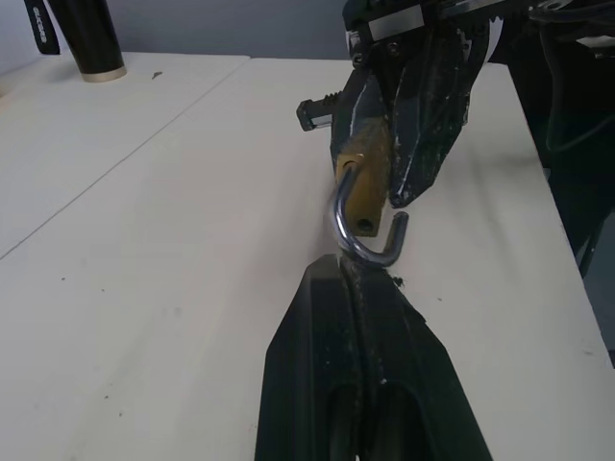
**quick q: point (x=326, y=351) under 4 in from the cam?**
Yes.

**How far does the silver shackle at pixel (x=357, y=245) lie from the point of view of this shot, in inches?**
3.3 in.

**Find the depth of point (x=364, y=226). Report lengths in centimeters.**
10.0 cm.

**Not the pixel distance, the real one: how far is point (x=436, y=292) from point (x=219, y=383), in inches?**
5.1 in.

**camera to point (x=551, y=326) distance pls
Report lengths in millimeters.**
200 mm.

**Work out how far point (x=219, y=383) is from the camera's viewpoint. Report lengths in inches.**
7.3 in.

